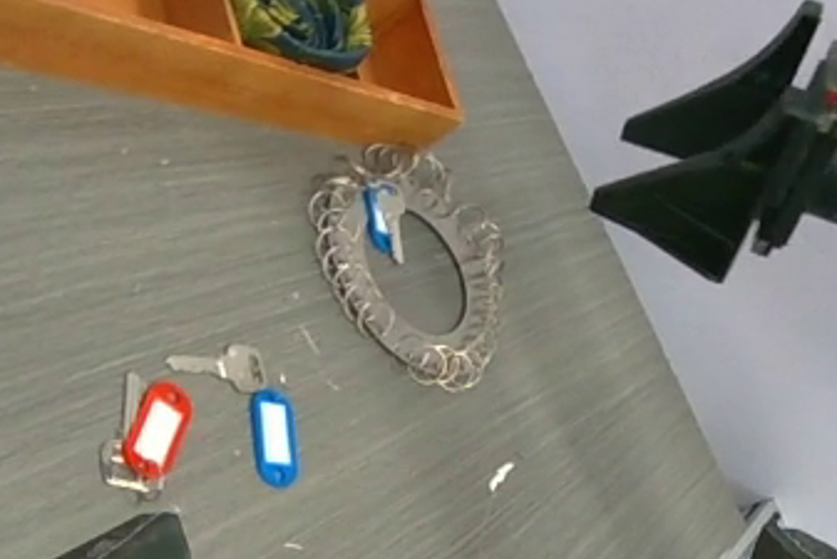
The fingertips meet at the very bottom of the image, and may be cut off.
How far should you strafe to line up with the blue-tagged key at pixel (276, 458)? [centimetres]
9.4 to the left
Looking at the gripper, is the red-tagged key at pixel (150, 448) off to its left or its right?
left
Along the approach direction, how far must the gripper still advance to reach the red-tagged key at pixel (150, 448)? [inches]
6.7
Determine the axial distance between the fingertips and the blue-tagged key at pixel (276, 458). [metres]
0.198
